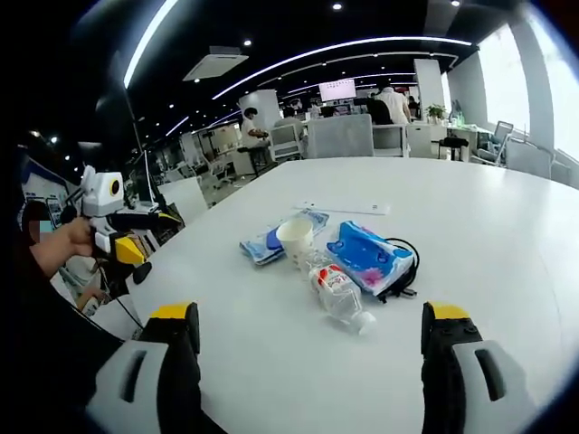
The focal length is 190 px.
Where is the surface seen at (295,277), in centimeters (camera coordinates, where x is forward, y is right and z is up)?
(37.8, -1.9, -11.6)

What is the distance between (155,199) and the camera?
76.9 cm

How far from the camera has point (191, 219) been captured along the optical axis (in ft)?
6.66

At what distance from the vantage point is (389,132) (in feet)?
5.09

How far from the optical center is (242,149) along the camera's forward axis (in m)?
3.89

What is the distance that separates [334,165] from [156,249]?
178.0cm

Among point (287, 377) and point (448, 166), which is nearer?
point (287, 377)

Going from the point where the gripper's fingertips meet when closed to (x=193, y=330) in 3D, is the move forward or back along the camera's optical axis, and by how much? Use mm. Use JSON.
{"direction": "back", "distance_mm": 54}

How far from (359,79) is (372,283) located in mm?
6531

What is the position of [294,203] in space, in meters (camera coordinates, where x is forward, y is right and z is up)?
(0.682, -0.036, 0.059)

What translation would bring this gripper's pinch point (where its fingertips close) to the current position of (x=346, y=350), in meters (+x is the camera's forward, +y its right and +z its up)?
(0.097, 0.049, -0.133)

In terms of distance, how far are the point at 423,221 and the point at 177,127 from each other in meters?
6.73

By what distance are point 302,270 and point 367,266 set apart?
0.463ft

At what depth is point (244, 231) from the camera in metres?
0.58

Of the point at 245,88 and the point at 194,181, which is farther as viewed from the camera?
the point at 245,88

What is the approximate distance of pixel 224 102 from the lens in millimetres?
5039

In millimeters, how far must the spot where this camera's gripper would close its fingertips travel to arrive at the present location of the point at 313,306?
204

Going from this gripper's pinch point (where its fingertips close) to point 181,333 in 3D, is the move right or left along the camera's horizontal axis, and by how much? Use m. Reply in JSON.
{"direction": "left", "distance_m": 0.069}

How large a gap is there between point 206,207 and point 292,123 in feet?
6.05

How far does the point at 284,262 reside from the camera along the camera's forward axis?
1.388ft

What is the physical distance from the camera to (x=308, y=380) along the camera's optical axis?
19.3cm

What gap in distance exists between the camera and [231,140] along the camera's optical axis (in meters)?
5.21

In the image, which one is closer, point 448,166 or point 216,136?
point 448,166

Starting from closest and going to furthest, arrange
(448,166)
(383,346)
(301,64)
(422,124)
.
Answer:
(383,346)
(448,166)
(422,124)
(301,64)

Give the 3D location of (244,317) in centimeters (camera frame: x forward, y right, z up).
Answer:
(30.7, -11.0, -18.0)

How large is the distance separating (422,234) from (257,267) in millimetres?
399

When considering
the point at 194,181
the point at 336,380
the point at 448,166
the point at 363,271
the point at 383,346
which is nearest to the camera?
the point at 336,380
